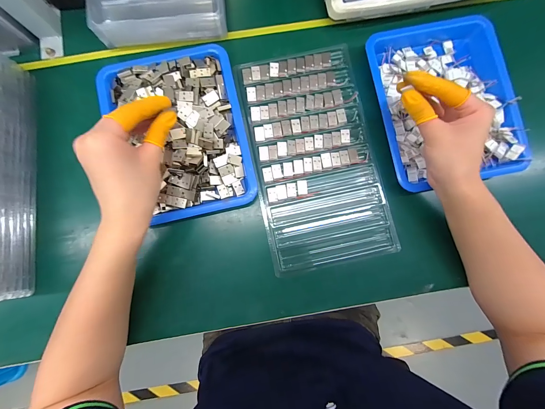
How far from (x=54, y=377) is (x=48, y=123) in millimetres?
319

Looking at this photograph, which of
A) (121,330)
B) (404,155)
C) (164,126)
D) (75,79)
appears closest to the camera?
(164,126)

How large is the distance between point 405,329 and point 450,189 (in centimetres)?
101.4

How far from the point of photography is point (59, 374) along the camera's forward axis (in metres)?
0.24

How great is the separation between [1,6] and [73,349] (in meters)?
0.41

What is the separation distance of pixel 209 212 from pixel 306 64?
242 millimetres

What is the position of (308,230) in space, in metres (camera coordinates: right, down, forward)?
(0.048, 0.034, 0.327)

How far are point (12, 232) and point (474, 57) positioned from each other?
0.65 metres

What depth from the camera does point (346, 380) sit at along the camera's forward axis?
0.27m

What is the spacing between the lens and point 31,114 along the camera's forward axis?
33.3cm

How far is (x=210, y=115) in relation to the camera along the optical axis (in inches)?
12.19

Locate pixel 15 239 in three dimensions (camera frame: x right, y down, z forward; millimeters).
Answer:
(-313, 42, 302)

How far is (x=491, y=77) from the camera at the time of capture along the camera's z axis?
33.5cm

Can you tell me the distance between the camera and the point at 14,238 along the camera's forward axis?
30.0 cm

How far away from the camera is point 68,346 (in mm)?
243

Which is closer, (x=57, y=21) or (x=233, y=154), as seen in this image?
(x=233, y=154)

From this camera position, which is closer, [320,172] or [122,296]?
[122,296]

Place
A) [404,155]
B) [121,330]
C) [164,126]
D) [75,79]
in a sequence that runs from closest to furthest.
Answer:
[164,126]
[121,330]
[404,155]
[75,79]

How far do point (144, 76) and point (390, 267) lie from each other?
399 mm

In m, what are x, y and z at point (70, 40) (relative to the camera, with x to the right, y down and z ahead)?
(-0.292, -0.236, 0.357)

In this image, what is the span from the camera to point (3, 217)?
29.2cm

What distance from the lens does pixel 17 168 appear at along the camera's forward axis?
1.022ft

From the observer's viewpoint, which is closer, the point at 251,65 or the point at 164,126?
the point at 164,126
